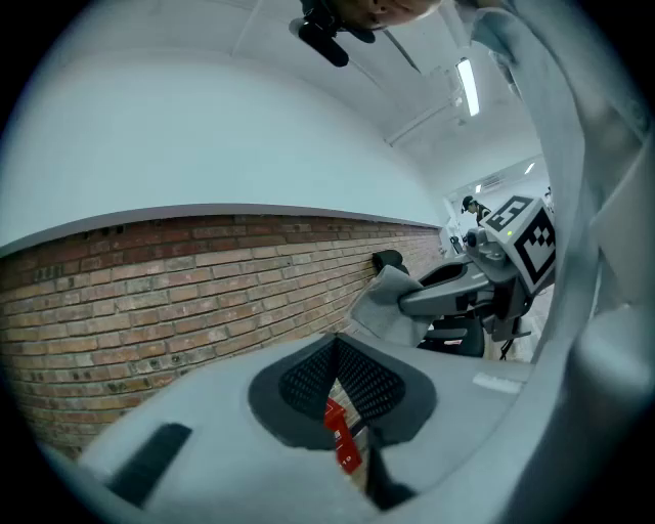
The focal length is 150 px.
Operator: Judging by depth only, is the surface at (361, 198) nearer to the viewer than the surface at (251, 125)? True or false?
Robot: false
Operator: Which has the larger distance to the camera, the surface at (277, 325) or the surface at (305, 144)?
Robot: surface at (305, 144)
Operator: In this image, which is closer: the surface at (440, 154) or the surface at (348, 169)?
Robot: surface at (348, 169)
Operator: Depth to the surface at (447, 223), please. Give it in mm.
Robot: 3002
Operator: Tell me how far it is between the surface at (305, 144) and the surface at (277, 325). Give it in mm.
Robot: 1035
